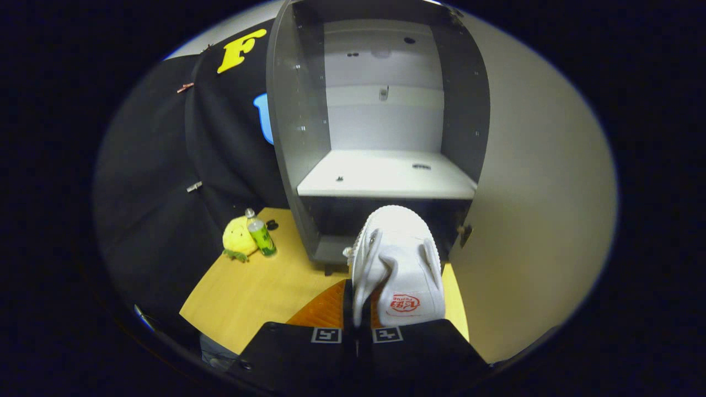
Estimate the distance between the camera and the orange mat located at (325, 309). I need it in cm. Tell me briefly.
Around 9.4 cm.
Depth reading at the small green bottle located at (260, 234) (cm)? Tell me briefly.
It's roughly 48.6 cm from the lens.
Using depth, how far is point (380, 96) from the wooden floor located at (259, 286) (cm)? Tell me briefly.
Roughly 73.9 cm in a straight line.
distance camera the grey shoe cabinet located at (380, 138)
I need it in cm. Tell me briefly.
That's 51.4 cm.
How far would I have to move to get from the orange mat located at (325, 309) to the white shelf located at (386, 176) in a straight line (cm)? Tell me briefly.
About 31.7 cm.
